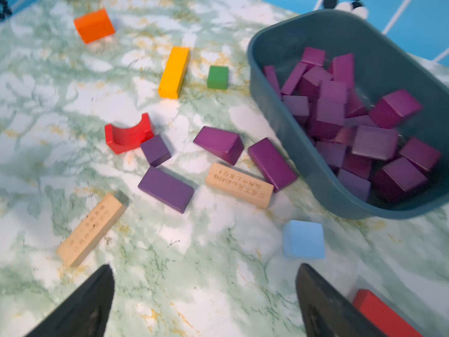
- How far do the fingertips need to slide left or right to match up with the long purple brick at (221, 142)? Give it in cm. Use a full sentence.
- I need to move sideways to line up with the long purple brick at (221, 142), and the move is 2.6 centimeters right.
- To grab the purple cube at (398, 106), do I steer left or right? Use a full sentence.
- To grasp the purple cube at (398, 106), the jaws have to slide right.
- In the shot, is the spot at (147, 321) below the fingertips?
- Yes.
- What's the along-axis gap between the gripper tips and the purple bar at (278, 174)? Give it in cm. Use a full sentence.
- The approach depth from the fingertips to the purple bar at (278, 174) is about 14.3 centimeters.
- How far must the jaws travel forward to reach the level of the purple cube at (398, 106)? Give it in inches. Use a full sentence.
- The fingertips would draw level with the purple cube at (398, 106) after a forward move of 6.6 inches.
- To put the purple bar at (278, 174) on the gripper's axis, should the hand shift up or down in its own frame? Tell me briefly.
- It's down.
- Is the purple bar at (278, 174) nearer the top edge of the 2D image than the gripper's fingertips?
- Yes.
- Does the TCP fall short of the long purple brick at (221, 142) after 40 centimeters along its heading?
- no
